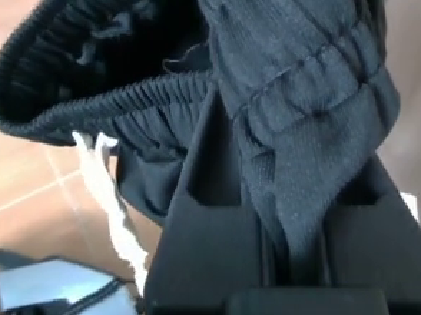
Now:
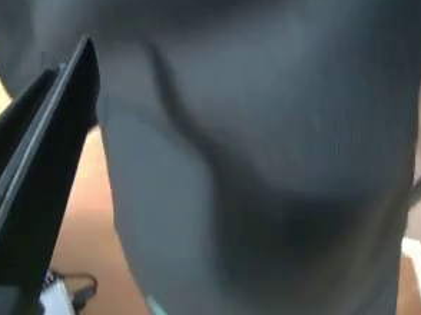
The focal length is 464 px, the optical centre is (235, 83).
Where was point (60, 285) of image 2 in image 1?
[123, 291]
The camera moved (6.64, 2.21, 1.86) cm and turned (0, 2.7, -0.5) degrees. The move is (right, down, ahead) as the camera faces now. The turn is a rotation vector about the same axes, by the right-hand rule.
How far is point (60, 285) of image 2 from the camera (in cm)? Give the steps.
Same point in image 1: (123, 291)
Lens distortion: small
Corrected for the turn = (123, 291) rotated by (0, -2.7, 0.5) degrees = (98, 293)
Shift in x = 98 − 60 = 38 px
Pixels from centre = 98 − 235 = -137 px
Depth = (focal length × move right − pixels from centre × move ahead) / shift = (464 × 6.64 − (-137) × 1.86) / 38 = (3080.96 − (-254.82)) / 38 = 3335.78 / 38 = 87.8 cm
